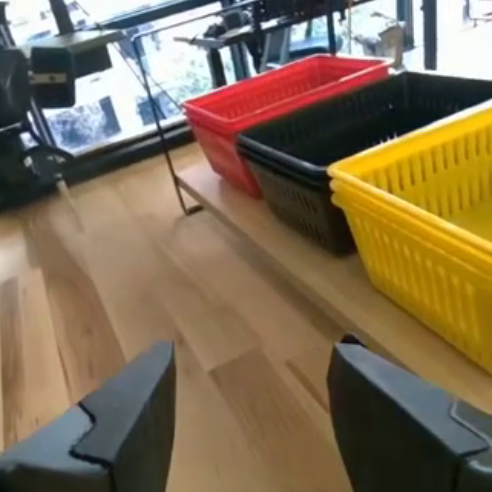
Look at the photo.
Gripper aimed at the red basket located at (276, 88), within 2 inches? No
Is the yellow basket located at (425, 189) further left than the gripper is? No
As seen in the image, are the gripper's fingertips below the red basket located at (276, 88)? Yes.
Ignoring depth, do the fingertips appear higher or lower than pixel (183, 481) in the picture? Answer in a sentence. The fingertips are higher in the picture.
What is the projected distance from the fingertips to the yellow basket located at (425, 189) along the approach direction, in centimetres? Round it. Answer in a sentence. Measured along the approach axis, the fingertips are short of the yellow basket located at (425, 189) by 17 centimetres.
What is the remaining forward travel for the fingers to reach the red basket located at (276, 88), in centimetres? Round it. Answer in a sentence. Looking down the gripper's axis, the fingertips are behind the red basket located at (276, 88) by 40 centimetres.
